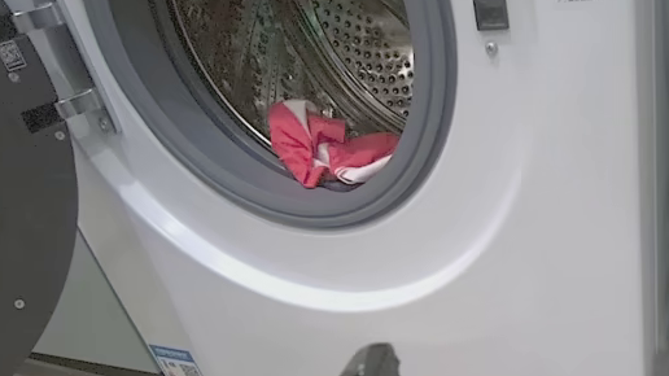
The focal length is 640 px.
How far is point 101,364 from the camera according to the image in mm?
1030

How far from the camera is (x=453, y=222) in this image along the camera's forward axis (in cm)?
54.1

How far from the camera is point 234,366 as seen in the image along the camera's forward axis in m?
0.787

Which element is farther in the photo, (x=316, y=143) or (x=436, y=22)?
(x=316, y=143)

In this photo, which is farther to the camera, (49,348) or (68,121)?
(49,348)

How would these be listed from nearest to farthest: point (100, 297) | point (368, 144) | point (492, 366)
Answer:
point (492, 366), point (368, 144), point (100, 297)

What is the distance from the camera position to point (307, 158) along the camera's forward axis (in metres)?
0.695

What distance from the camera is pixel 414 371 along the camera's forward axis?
62.6cm

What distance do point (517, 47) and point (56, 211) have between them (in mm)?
453

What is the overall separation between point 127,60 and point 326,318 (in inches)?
11.42

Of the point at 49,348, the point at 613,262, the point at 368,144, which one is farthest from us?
the point at 49,348

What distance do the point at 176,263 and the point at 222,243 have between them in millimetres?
64

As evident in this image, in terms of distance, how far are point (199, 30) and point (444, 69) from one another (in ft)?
1.080

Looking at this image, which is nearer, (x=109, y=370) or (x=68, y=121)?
(x=68, y=121)

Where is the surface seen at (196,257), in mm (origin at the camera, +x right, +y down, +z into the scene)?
(-138, 75, 720)

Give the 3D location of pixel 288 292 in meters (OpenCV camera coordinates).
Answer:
(-0.047, 0.107, 0.680)

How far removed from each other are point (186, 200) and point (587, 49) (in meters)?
0.448

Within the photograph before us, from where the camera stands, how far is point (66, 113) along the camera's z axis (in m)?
0.690

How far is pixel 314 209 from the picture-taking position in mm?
630

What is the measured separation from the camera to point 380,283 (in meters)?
0.615

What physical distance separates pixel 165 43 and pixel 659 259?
0.505 metres

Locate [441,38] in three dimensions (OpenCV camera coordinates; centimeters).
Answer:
(7.7, -10.7, 47.8)

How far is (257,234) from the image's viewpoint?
683 mm
